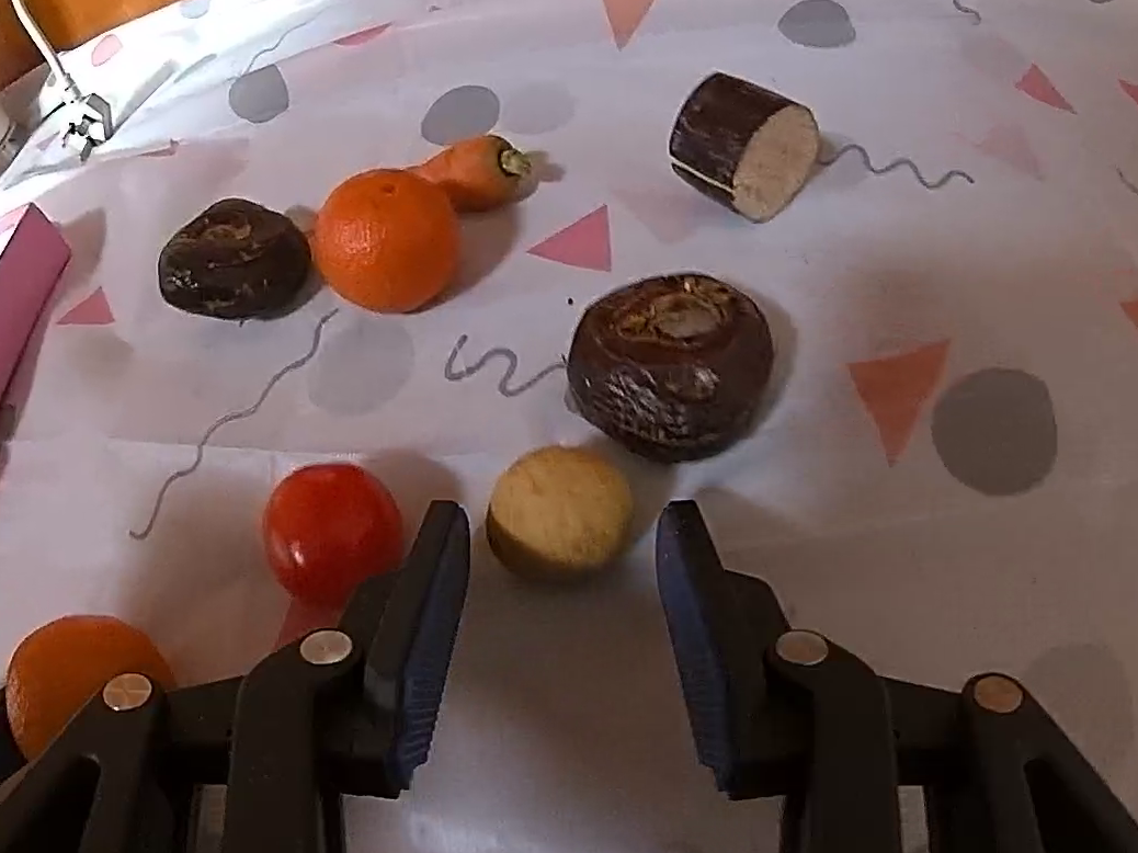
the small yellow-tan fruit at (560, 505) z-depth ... 12 cm.
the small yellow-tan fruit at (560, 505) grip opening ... 3 cm.
